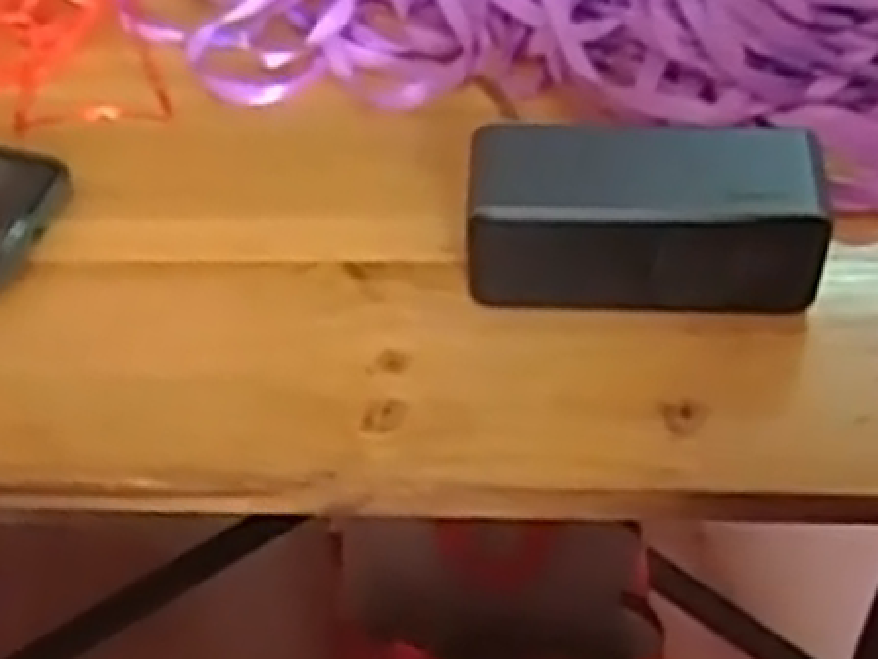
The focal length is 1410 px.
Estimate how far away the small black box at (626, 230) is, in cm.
52.4
